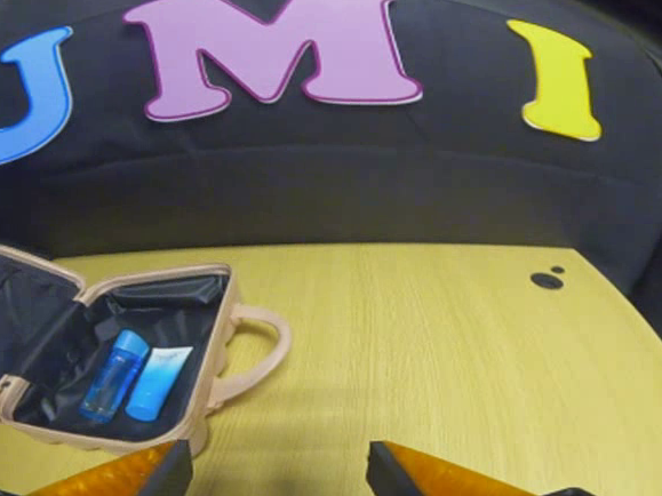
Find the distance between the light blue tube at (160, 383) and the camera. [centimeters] The depth is 34 cm.
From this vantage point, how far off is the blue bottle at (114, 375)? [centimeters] That's 34 cm.
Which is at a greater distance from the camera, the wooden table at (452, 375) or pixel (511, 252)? Pixel (511, 252), by depth.
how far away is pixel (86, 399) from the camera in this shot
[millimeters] About 305 mm.
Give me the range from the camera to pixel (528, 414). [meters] Its depth is about 0.29 m.
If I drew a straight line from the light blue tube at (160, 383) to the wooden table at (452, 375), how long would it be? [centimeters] 33 cm or so.
